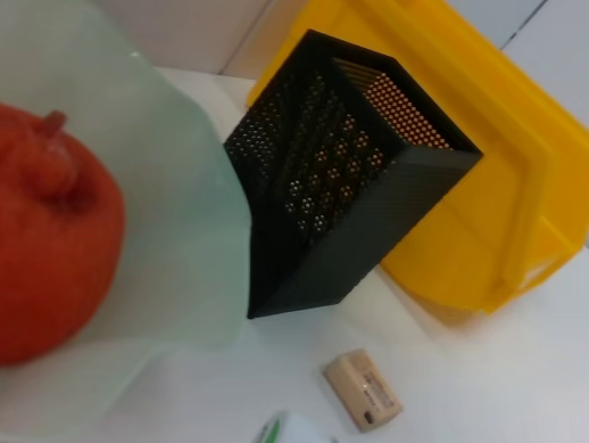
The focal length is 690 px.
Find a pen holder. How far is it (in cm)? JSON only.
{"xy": [343, 190], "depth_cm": 27.8}
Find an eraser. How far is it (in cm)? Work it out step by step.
Location: (363, 391)
Edges: (339, 355), (385, 424)
Size in pixels = √((385 - 339)² + (424 - 355)²) = 83 px
Actual size ≈ 3.4 cm
Depth = focal length × actual size / size in pixels = 690 × 3.4 / 83 = 28.3 cm
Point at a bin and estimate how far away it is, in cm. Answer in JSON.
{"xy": [480, 132], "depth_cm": 36.6}
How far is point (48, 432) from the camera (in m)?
0.15
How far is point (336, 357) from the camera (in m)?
0.33
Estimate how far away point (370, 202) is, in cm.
28.1
